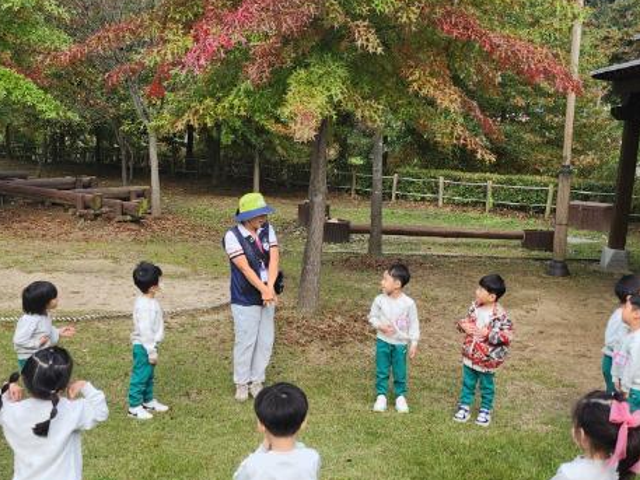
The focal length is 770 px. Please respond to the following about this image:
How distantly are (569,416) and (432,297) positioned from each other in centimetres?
419

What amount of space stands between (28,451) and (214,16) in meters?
5.31

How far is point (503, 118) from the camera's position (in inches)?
890

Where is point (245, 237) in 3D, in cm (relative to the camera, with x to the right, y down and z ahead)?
(-60, -2, 612)

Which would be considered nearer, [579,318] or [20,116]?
[579,318]

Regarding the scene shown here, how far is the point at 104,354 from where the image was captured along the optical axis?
7567 mm

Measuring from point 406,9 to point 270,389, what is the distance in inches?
215

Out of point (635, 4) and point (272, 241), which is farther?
point (635, 4)

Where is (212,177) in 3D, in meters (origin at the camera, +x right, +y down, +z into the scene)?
(-3.62, -2.10, 25.64)

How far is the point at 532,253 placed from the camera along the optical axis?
47.4 feet

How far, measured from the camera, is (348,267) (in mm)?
12153

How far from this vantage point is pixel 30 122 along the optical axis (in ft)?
74.5

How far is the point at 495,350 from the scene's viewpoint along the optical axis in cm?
587

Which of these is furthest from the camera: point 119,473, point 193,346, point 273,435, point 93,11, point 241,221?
point 93,11

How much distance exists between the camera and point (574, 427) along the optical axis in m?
3.27

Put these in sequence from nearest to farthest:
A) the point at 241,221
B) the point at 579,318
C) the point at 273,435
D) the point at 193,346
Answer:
the point at 273,435 < the point at 241,221 < the point at 193,346 < the point at 579,318

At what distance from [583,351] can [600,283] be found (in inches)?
154

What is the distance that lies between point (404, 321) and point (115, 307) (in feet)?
15.3

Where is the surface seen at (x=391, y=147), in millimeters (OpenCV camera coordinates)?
(2201, -2873, 24204)

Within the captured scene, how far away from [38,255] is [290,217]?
25.3 ft

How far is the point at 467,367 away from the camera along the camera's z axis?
615 centimetres

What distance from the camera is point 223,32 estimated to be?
6.95 metres
